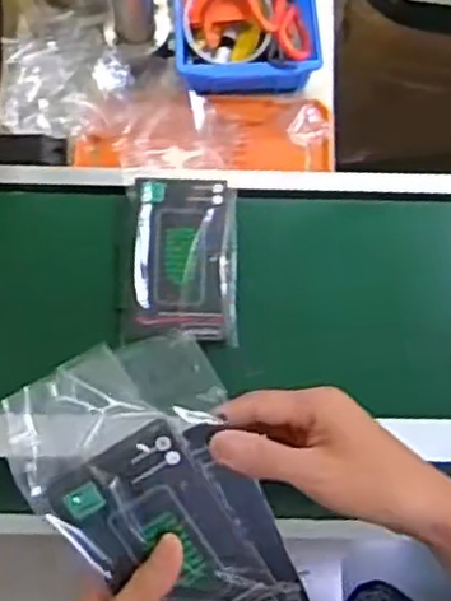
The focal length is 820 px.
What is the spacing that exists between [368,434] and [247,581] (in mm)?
107

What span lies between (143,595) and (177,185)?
1.129 ft

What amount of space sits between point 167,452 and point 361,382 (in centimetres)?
82.6

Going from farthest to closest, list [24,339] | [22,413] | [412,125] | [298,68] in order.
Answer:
[412,125] > [298,68] > [24,339] > [22,413]

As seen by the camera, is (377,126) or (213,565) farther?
(377,126)

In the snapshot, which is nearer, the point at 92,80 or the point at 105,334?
the point at 105,334

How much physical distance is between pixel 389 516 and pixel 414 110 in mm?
1269

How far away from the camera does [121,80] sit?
0.755m

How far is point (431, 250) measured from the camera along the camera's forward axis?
1.112 meters

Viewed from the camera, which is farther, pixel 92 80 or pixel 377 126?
pixel 377 126

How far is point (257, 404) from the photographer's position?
471 mm

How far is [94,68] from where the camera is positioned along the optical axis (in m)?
0.746

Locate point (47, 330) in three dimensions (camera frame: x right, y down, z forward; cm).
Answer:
(-14.1, 2.3, 64.1)

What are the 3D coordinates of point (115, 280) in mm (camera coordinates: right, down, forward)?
(-89, -16, 656)

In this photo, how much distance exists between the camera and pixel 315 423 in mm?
463

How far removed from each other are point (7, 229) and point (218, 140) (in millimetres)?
214

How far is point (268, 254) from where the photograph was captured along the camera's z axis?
1.258m

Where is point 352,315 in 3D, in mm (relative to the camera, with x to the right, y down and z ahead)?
(187, 21, 1230)

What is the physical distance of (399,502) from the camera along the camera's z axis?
0.452 m

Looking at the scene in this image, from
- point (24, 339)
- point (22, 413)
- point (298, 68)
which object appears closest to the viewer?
point (22, 413)

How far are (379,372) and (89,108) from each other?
65.6 cm

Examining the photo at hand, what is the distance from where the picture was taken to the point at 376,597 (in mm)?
1035

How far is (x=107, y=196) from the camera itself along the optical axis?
671 mm
